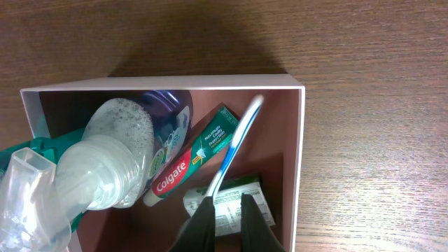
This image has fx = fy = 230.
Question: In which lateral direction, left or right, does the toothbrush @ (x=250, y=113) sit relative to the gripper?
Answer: right

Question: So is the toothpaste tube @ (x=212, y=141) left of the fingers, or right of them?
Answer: left

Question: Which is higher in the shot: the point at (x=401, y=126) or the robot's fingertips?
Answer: the point at (x=401, y=126)

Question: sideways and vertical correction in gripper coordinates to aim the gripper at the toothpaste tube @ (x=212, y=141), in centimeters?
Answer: left 1.0 and down 3.8

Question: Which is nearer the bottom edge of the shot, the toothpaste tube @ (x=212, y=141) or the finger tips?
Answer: the finger tips

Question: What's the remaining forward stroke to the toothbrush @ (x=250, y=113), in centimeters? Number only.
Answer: 13.7

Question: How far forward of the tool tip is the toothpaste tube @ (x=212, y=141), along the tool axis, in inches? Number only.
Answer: 5.1

